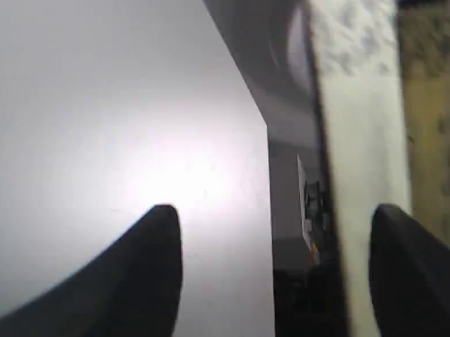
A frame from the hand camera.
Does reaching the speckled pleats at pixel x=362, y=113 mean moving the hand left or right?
Confirmed: right.
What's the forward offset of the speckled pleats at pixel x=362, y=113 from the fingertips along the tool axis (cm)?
2.6 centimetres ahead.
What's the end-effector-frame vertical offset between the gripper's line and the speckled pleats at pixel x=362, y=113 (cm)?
You need 2.3 centimetres up.
